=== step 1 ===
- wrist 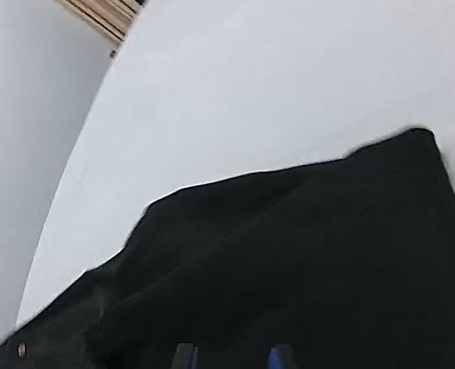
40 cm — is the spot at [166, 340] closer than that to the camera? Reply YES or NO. YES
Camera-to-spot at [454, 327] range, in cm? 14.9 cm
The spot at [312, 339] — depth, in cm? 18.7 cm
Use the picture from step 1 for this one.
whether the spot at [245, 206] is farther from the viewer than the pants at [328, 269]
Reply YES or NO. YES
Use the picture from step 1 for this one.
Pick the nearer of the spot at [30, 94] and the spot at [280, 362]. the spot at [280, 362]
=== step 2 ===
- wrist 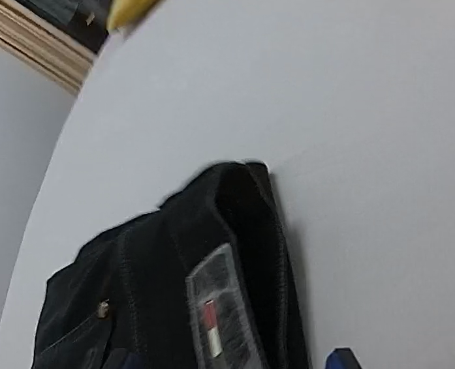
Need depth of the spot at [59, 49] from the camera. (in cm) 250.3 cm
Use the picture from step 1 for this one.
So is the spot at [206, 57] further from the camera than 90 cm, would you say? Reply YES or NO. NO
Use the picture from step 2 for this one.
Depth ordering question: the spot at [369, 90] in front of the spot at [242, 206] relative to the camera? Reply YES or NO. NO
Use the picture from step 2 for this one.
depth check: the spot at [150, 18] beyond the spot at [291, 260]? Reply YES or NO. YES
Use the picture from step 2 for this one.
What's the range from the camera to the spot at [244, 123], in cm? 35.2 cm
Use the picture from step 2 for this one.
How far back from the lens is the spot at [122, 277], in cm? 24.0 cm
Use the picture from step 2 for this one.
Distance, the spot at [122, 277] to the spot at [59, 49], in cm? 270.1 cm
